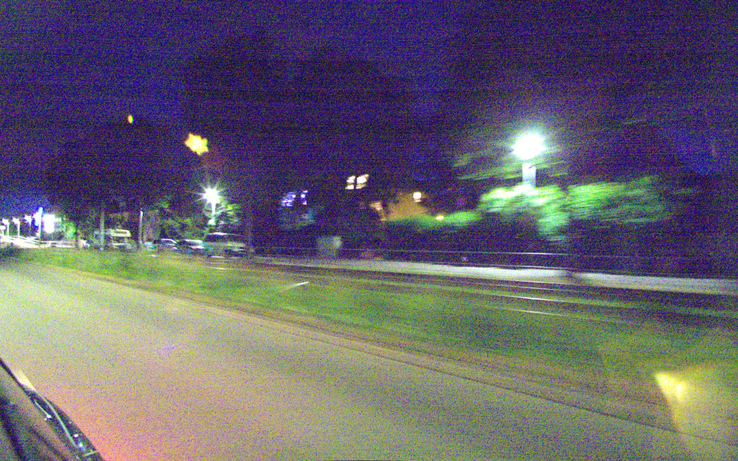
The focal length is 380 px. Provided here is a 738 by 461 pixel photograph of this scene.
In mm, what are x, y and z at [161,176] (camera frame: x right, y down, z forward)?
(-20853, -5341, 39571)

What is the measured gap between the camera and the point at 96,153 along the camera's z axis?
125 ft

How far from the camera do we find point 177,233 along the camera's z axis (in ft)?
152

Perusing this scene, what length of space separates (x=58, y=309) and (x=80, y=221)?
185 feet

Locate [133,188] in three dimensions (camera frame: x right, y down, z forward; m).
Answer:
(-23.10, -4.05, 38.66)

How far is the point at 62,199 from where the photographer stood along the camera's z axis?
51257 mm

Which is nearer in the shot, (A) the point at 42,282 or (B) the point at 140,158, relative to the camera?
(A) the point at 42,282

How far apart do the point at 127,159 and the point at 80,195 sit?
67.4 feet

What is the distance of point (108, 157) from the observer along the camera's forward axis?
35.6 meters

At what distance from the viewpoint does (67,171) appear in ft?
169

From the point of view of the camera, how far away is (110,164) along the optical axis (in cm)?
3540

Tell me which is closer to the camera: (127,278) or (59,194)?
(127,278)

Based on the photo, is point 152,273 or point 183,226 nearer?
point 152,273

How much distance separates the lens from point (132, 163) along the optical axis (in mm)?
40909

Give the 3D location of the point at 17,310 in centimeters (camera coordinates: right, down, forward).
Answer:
(-741, 171, 821)

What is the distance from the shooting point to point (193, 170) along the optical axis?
4777cm

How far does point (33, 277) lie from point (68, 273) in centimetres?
126

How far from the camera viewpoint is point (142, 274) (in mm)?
12158

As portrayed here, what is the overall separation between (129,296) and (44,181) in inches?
2163

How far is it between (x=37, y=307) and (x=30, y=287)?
17.9 ft

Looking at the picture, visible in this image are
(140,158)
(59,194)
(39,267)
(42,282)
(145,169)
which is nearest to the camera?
(42,282)

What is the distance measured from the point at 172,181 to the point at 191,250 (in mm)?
19199

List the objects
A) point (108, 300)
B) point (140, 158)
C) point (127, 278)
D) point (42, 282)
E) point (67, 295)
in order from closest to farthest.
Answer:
1. point (108, 300)
2. point (67, 295)
3. point (127, 278)
4. point (42, 282)
5. point (140, 158)
